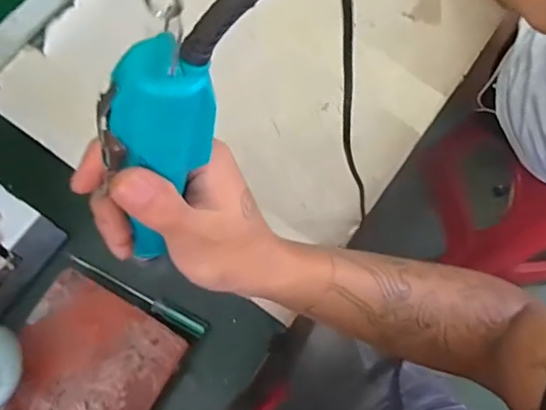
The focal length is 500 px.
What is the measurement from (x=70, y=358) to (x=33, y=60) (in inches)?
12.72

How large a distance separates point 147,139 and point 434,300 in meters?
0.25

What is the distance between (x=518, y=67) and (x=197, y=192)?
65.0 cm

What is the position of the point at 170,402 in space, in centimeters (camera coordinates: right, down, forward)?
(-9.3, 17.7, 45.3)

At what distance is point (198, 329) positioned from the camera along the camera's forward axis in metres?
0.46

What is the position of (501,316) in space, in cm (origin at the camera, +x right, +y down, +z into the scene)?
(17.3, 8.4, 38.3)

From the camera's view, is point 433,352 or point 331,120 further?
point 331,120

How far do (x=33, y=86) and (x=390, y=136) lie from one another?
38.7 cm

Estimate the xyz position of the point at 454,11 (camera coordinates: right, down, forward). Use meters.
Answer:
(0.210, -0.224, 0.587)

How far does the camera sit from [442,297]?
376mm

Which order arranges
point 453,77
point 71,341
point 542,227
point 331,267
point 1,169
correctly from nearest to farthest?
point 331,267 → point 71,341 → point 1,169 → point 453,77 → point 542,227

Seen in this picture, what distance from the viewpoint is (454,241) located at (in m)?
1.07

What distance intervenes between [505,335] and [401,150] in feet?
0.74

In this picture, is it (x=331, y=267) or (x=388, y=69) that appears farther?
(x=388, y=69)

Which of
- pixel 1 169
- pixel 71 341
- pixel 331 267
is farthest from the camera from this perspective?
pixel 1 169

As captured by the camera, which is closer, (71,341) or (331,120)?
(71,341)

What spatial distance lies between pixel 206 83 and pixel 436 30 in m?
0.45

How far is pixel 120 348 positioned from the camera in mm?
427

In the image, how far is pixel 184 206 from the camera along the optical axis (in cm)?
25.3

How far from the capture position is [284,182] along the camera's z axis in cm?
52.3

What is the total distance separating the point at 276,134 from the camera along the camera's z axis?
53.5 cm

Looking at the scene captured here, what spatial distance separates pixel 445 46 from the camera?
1.878 ft

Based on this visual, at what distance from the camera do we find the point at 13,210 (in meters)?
0.42
